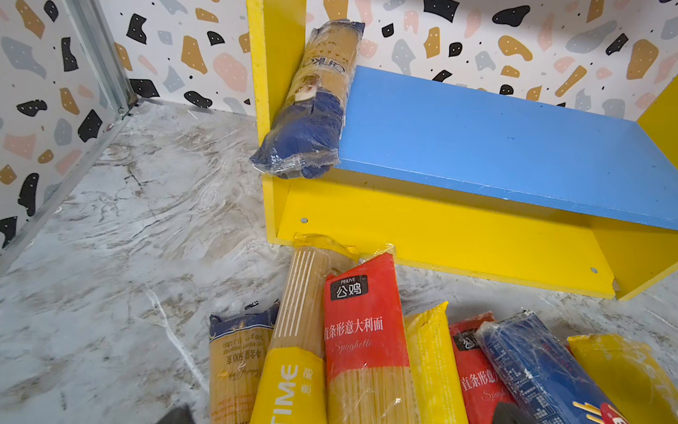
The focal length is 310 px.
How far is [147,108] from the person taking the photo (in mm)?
573

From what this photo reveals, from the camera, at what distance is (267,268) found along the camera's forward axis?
1.276ft

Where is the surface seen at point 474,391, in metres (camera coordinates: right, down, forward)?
(0.134, 0.166, 0.287)

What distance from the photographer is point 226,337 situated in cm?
29.8

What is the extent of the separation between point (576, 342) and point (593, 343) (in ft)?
0.051

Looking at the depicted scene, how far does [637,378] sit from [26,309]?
0.630 metres

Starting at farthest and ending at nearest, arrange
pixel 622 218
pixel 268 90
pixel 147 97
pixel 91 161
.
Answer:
pixel 147 97
pixel 91 161
pixel 622 218
pixel 268 90

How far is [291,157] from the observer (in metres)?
0.266

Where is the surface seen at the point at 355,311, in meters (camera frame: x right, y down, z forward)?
(0.016, 0.089, 0.287)

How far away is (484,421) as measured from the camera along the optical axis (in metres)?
0.271

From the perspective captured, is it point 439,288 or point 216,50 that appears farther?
point 216,50

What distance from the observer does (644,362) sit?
0.303m

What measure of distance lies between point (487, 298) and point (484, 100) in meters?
0.248

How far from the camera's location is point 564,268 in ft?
1.423

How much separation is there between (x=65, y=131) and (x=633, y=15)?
2.855 ft

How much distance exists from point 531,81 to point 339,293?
0.502 metres

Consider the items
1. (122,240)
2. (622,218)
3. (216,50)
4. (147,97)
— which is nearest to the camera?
(622,218)

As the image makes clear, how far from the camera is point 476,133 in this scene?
1.236ft

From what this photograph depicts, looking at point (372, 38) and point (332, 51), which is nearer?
point (332, 51)

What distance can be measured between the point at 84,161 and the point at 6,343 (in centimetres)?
26.4

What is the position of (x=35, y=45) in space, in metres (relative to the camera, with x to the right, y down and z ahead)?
(-0.406, -0.205, 0.456)

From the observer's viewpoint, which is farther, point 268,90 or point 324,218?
point 324,218

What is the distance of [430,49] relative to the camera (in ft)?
1.761
